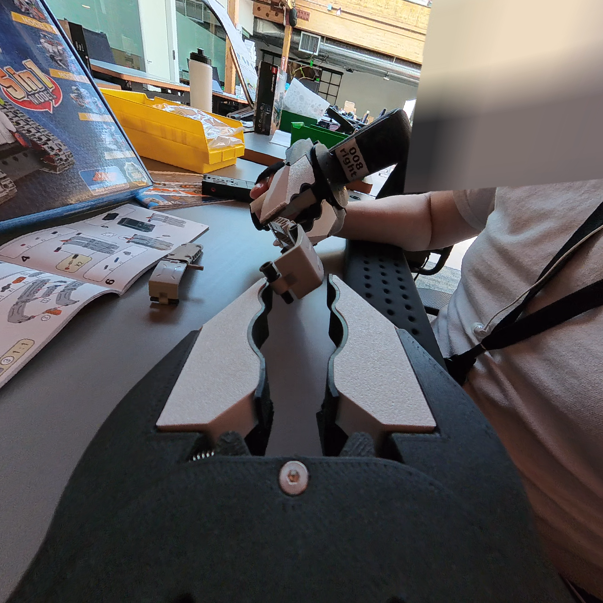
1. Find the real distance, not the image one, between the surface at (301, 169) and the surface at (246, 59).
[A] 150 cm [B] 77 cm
[A] 150 cm
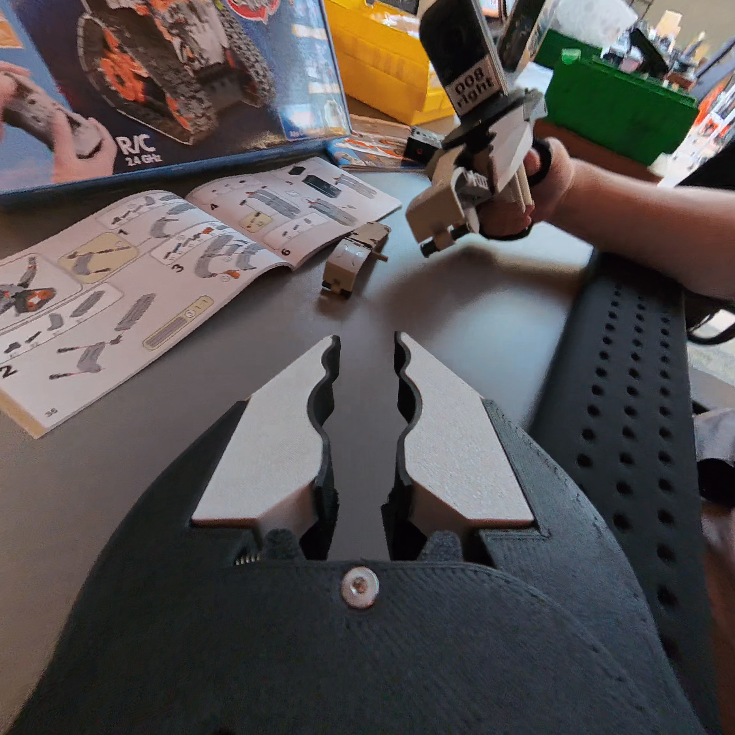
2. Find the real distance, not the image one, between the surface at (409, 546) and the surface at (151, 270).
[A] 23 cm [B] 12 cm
[A] 23 cm
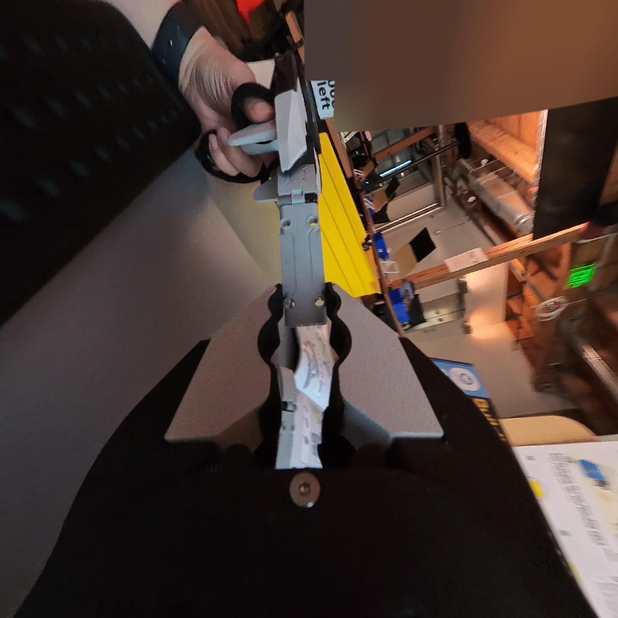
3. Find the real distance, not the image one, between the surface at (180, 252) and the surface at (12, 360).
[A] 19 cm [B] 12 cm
[B] 12 cm
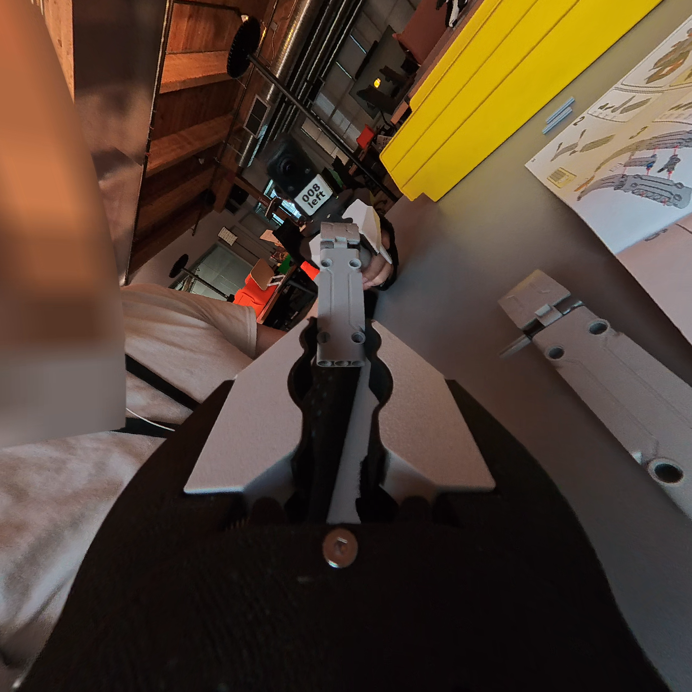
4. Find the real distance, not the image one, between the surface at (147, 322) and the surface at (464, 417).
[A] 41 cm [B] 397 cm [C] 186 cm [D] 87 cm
[A] 41 cm
